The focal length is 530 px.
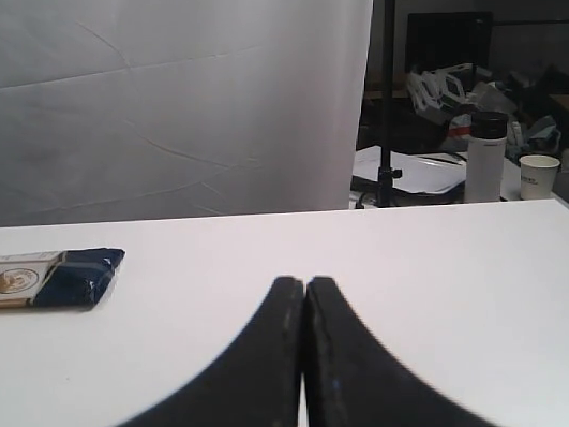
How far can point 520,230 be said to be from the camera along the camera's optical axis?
63.2cm

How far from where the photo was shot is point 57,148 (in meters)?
0.997

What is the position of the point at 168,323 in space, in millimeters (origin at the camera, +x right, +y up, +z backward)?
(-106, -101, -493)

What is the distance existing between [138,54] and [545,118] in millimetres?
3228

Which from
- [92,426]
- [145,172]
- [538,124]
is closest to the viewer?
[92,426]

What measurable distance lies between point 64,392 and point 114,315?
3.77 inches

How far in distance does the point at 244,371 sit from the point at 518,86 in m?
4.235

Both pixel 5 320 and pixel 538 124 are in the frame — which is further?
pixel 538 124

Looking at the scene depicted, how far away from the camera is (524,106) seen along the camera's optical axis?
363.2 centimetres

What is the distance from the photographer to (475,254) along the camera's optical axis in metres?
0.581

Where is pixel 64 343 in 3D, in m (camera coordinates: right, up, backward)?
(-0.191, -0.113, -0.474)

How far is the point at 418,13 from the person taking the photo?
3749 millimetres

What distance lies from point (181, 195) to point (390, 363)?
39.31 inches

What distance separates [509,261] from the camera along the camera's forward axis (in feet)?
1.861

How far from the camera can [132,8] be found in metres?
0.906

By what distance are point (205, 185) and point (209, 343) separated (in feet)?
2.018

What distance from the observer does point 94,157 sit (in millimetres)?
1009

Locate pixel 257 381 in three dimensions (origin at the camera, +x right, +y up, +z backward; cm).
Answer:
(-0.4, -2.3, -7.4)

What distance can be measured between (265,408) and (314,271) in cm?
50.0

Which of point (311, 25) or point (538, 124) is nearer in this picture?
point (311, 25)

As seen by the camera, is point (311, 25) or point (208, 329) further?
point (311, 25)

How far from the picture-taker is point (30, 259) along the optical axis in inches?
22.09

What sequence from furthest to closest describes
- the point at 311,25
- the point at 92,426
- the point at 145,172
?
1. the point at 145,172
2. the point at 311,25
3. the point at 92,426
